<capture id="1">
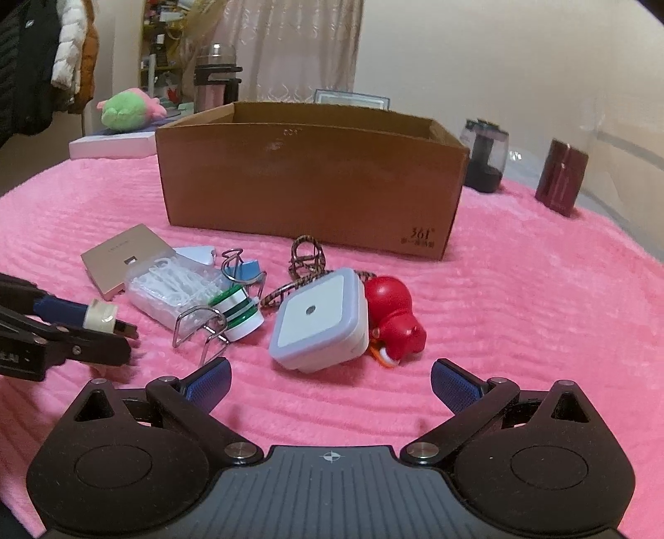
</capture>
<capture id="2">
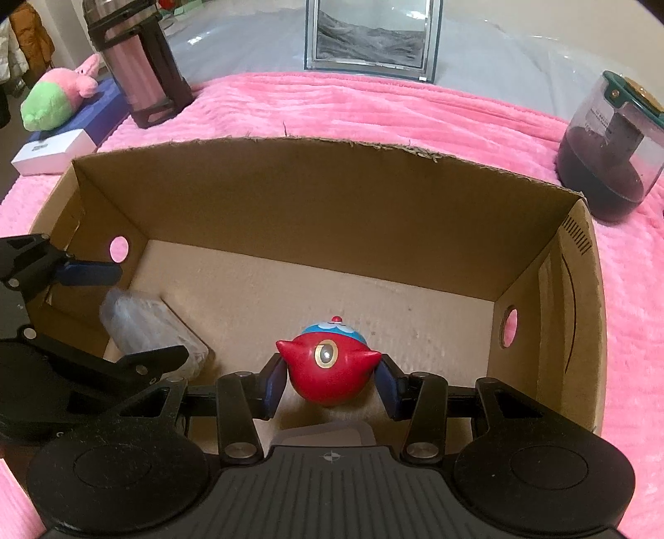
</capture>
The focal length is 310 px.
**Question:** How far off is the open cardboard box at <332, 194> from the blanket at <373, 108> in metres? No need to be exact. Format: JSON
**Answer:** {"estimate_m": 0.25}

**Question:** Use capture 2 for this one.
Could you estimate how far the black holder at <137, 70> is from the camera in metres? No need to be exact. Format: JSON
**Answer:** {"estimate_m": 0.32}

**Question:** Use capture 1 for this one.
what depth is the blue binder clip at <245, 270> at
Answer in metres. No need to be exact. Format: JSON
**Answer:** {"estimate_m": 0.26}

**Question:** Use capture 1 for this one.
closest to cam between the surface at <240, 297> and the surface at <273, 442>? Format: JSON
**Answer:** {"estimate": "surface at <273, 442>"}

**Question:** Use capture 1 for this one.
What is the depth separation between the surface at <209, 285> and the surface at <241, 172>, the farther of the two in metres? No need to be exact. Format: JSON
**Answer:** {"estimate_m": 0.07}

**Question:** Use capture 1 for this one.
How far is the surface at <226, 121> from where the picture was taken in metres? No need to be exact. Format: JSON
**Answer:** {"estimate_m": 0.41}

